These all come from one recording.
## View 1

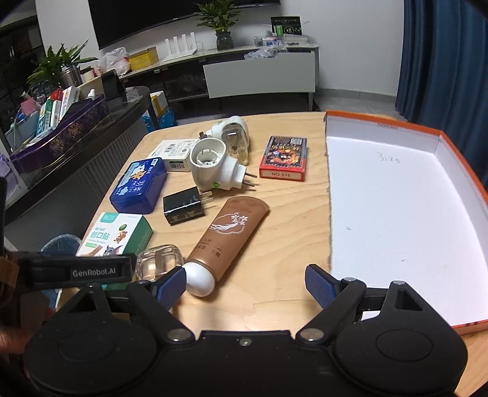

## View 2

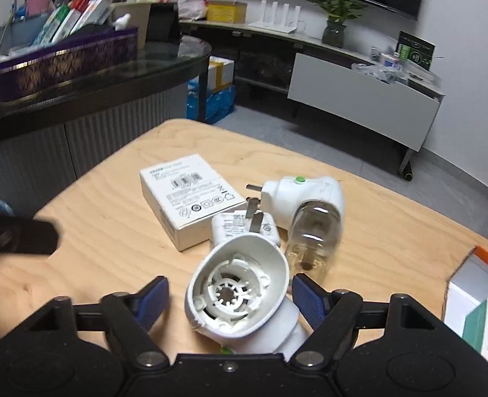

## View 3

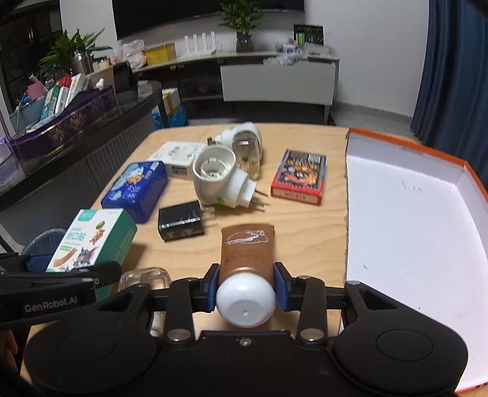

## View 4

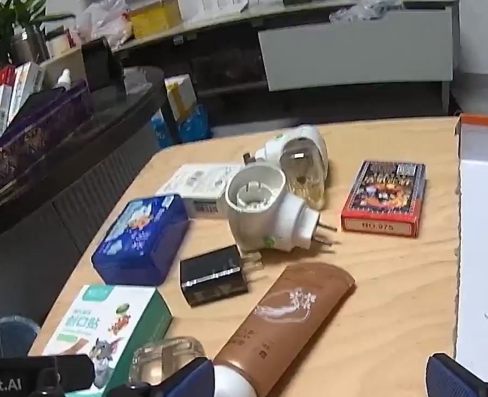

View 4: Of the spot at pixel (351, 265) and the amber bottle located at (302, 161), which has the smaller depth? the spot at pixel (351, 265)
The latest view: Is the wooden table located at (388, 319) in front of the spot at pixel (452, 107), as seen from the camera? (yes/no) yes
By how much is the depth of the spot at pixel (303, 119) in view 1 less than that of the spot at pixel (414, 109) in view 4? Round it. 97 cm
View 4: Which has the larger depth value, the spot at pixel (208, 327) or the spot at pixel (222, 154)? the spot at pixel (222, 154)
